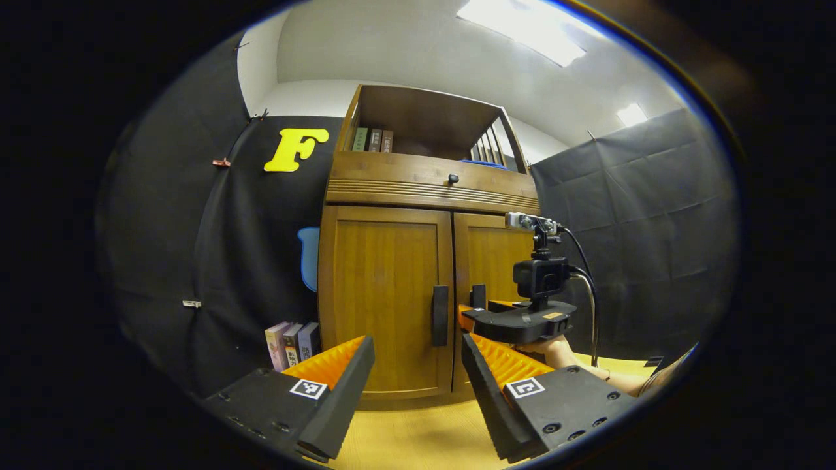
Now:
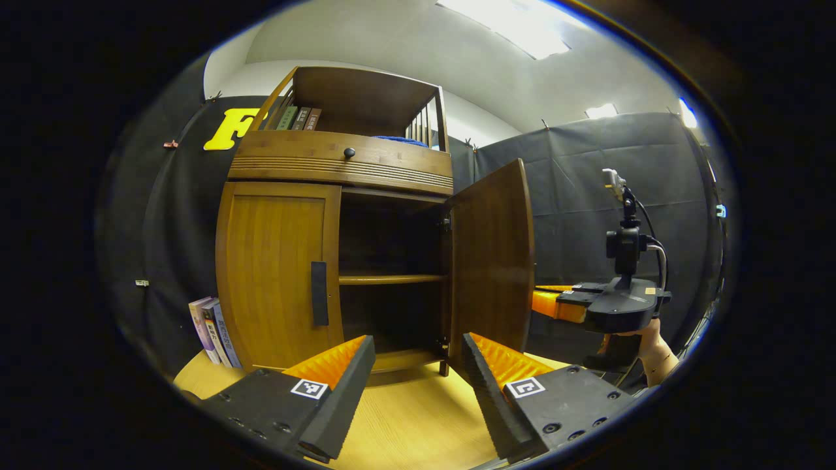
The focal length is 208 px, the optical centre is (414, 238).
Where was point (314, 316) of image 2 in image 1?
[432, 340]
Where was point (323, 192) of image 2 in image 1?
[434, 218]
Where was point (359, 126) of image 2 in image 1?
[430, 148]
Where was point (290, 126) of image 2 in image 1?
[366, 148]
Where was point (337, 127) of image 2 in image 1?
[413, 150]
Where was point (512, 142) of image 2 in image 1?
[564, 156]
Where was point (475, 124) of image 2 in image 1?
[523, 139]
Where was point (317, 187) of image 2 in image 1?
[426, 212]
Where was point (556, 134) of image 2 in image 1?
[603, 144]
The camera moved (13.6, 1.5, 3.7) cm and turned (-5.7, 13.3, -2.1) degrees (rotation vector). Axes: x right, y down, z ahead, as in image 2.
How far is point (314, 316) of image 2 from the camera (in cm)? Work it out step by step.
Match in image 1: (432, 340)
Lens distortion: too large to triangulate
Depth ≈ 35.6 cm
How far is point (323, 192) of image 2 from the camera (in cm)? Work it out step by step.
Match in image 1: (434, 218)
Lens distortion: too large to triangulate
Depth ≈ 40.3 cm
